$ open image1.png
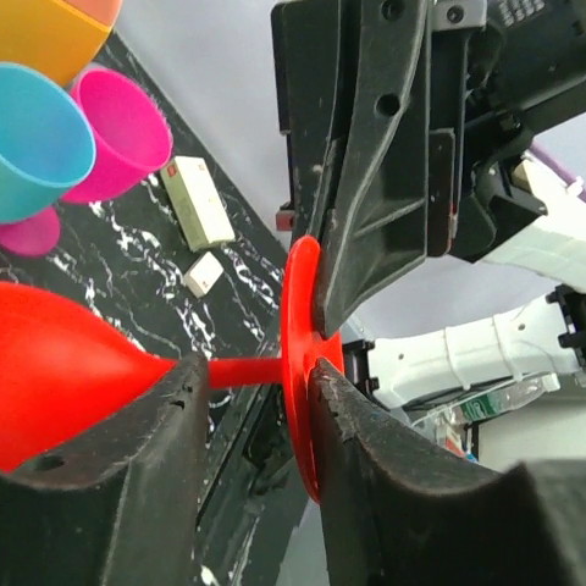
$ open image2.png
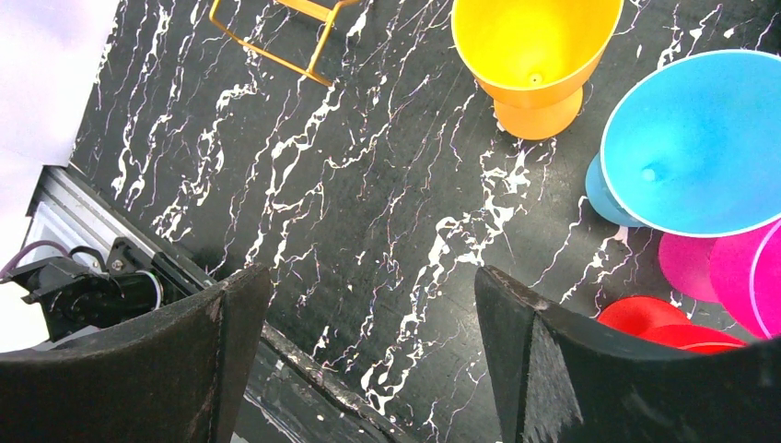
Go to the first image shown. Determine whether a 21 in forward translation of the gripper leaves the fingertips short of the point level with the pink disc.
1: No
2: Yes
1
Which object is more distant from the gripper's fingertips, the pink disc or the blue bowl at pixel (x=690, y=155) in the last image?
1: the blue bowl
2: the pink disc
2
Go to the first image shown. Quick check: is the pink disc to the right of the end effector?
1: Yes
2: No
2
